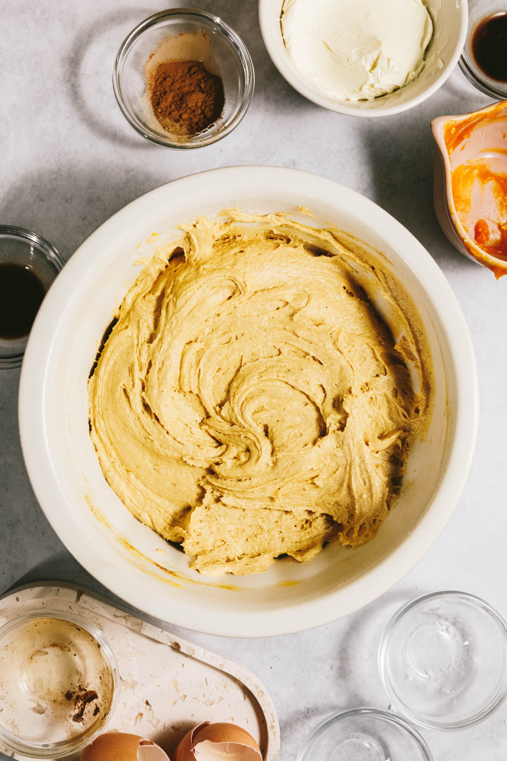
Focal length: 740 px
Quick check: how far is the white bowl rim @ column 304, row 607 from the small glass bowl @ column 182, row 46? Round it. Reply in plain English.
Measured point to point, the white bowl rim @ column 304, row 607 and the small glass bowl @ column 182, row 46 are 34 centimeters apart.
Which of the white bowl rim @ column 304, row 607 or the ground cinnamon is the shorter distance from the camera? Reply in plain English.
In this photo, of the white bowl rim @ column 304, row 607 and the ground cinnamon, the one closer to the camera is the white bowl rim.
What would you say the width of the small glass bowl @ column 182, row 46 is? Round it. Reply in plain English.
For the small glass bowl @ column 182, row 46, the width is 9 centimeters.
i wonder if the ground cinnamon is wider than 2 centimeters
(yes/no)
yes
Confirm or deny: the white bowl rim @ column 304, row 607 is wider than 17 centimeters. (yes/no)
yes
